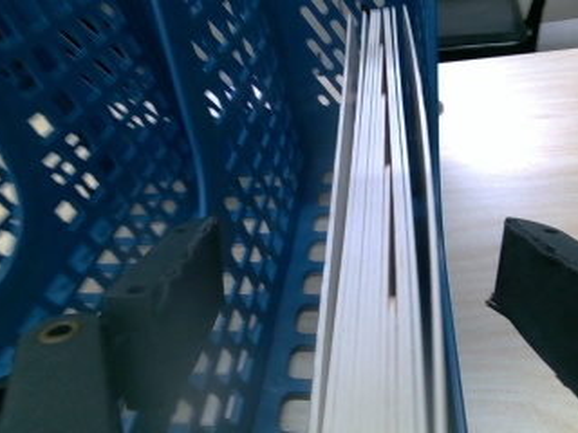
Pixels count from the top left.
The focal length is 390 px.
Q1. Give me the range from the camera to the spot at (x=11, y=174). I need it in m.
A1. 0.170 m.

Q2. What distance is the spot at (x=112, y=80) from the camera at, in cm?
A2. 22.7 cm.

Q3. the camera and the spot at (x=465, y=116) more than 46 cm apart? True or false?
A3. False.

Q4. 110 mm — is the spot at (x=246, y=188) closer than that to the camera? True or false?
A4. False.

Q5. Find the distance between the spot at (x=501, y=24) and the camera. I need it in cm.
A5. 88.9 cm.

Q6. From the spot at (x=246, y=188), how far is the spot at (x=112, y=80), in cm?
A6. 10.8 cm.

